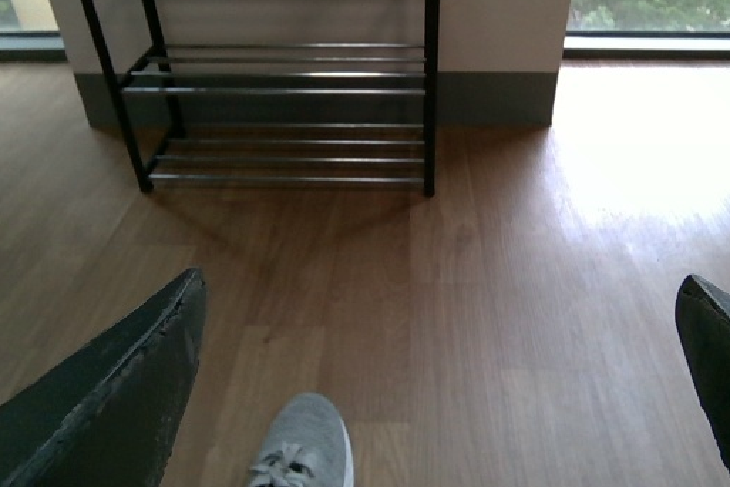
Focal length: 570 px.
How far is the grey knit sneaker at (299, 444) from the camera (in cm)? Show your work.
Real size ≈ 8.4 cm
Opposite edges: (262, 444), (349, 444)
Size in the image = 349 - 262 = 87 px
Depth = focal length · real size / size in the image = 570 · 8.4 / 87 = 55.0 cm
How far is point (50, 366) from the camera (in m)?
0.662
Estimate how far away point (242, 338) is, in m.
0.696
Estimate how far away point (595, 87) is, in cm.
128.8
